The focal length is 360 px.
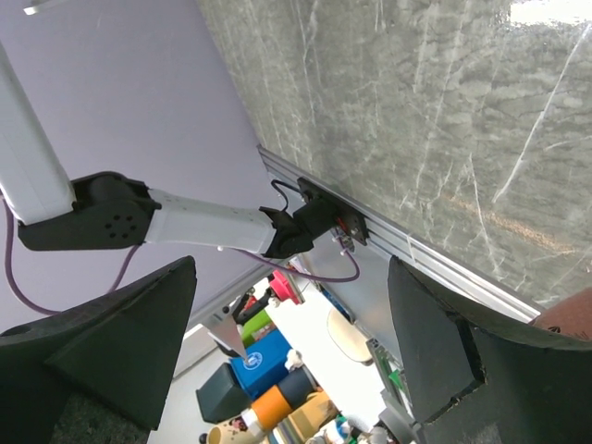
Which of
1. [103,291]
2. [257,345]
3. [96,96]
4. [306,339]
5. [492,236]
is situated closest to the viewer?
[492,236]

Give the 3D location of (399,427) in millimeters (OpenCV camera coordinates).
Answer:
(278, 598, 1037)

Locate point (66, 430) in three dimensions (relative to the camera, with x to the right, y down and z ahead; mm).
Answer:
(-48, 43, 73)

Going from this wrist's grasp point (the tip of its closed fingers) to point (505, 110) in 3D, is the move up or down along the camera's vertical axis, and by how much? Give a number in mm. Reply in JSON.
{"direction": "up", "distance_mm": 96}

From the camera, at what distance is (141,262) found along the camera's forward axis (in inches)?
33.11

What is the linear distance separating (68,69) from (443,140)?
64.0cm

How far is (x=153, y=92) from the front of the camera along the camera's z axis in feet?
2.309

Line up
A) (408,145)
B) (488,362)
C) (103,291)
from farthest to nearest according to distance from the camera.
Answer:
1. (103,291)
2. (408,145)
3. (488,362)

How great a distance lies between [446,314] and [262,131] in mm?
736

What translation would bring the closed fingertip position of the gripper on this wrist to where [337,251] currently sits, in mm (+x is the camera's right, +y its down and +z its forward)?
(81, 49, 649)

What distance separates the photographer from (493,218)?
0.326 meters

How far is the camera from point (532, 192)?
275 mm

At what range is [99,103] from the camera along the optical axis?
66.7cm

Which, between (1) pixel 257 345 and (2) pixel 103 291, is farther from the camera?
(1) pixel 257 345

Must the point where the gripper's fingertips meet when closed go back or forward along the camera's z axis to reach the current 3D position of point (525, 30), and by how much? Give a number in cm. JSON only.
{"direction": "forward", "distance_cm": 6.4}

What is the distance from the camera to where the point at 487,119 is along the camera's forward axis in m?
0.272

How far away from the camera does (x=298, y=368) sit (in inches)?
111.76

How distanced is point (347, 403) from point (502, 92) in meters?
2.335

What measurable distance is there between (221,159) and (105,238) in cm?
45.1

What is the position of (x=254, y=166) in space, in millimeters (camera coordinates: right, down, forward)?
(-116, -129, 882)

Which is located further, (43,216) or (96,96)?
(96,96)

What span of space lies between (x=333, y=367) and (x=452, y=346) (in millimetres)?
2408

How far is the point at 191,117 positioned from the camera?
76.1cm

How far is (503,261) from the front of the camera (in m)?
0.347

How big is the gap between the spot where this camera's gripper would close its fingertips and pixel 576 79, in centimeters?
19.8

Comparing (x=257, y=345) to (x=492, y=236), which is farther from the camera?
(x=257, y=345)

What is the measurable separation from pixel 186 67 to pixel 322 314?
5.275ft
